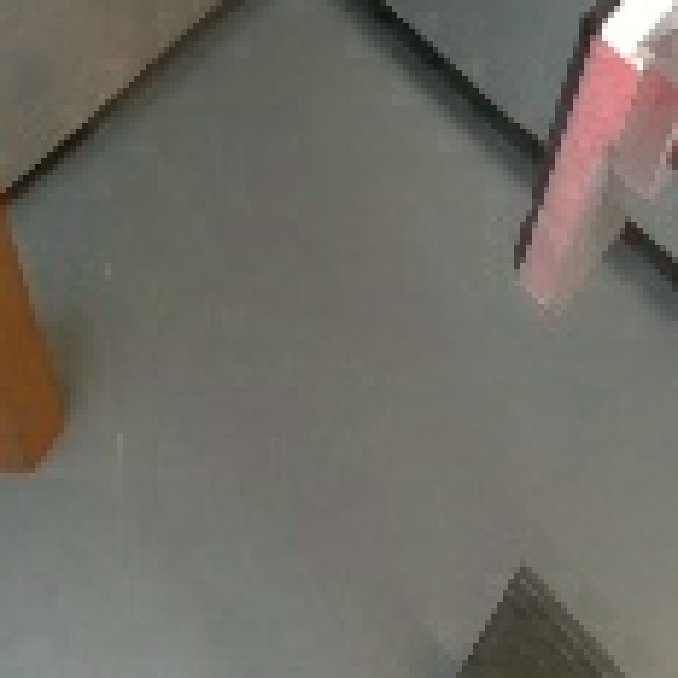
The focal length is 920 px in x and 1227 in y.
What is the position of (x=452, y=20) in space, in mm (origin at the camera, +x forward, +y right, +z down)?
(366, 46, -97)

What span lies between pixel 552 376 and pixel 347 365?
2.79 inches

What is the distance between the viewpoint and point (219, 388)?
315 mm

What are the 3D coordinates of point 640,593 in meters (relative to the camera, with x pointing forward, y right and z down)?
(0.296, 0.093, 0.058)

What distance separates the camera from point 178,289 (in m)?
0.330

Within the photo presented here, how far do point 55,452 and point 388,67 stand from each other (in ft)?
0.583

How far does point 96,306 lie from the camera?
32.5 centimetres

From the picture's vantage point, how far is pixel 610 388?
0.324 metres

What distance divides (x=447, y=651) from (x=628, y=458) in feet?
0.264

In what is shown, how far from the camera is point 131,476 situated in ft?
0.988

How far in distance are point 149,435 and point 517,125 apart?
0.172 metres

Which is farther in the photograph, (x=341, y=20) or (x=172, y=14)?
(x=341, y=20)

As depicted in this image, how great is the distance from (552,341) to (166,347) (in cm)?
13.6

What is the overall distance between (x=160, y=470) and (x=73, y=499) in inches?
1.13

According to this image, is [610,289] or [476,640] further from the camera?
[610,289]

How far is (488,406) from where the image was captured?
1.046 ft

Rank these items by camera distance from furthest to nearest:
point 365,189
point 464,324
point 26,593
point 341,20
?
point 341,20 > point 365,189 > point 464,324 > point 26,593

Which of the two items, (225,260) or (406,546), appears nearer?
(406,546)

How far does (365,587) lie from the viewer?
0.957ft

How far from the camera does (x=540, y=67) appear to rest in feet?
1.149

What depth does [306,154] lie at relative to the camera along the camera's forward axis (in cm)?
35.7

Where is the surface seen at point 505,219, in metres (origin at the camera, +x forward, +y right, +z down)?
(0.350, 0.063, -0.035)

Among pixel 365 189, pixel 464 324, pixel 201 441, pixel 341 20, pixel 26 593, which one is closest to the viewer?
pixel 26 593
